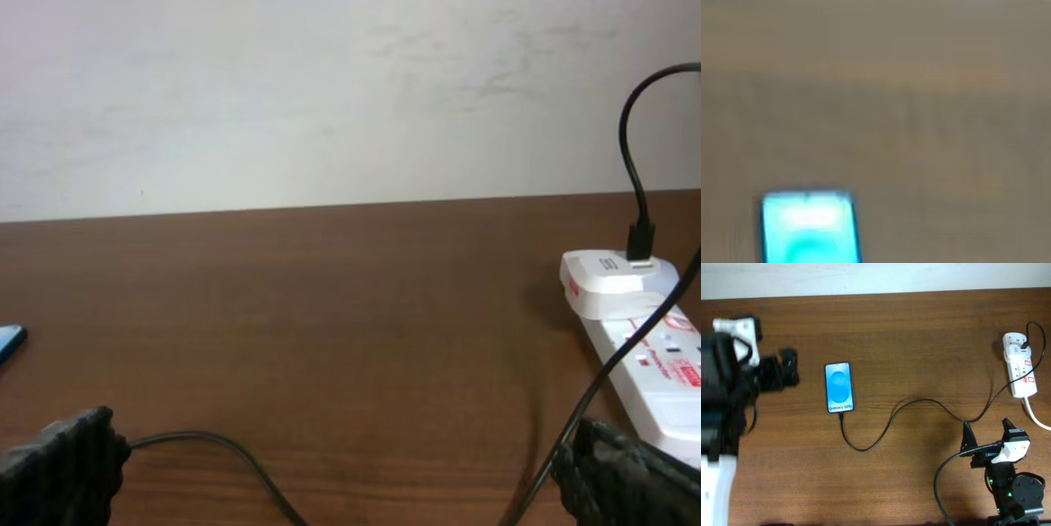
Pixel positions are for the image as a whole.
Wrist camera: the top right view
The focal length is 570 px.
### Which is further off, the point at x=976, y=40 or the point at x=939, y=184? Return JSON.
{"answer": "point at x=976, y=40"}

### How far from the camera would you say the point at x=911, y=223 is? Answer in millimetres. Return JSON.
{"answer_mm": 482}

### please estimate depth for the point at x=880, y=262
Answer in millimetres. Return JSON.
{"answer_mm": 458}

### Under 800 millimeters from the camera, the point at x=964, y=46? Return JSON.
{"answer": true}

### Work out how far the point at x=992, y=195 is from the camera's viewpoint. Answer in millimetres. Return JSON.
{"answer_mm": 522}

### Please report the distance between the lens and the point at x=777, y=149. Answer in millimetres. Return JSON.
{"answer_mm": 471}

